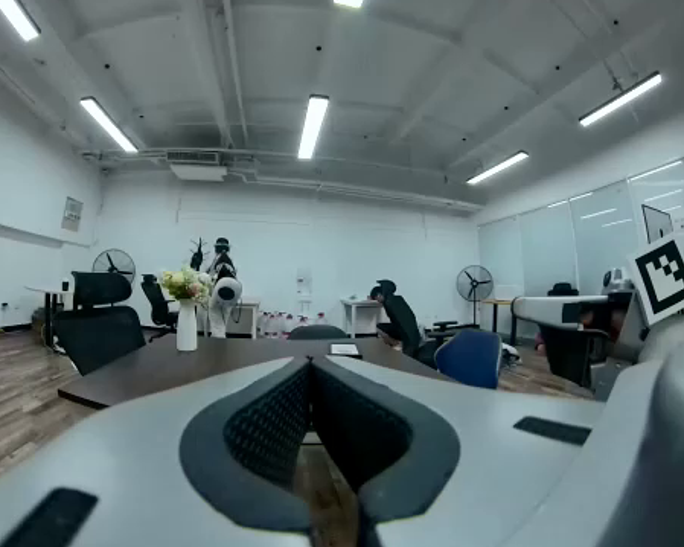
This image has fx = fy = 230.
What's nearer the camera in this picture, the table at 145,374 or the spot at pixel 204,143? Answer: the table at 145,374
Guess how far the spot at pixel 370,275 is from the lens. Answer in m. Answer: 4.396 m
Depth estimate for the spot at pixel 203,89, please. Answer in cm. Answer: 196.6 cm
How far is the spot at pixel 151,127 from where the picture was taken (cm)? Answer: 242.1 cm
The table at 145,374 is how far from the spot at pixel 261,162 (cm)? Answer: 407.0 cm
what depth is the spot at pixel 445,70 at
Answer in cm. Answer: 213.0 cm
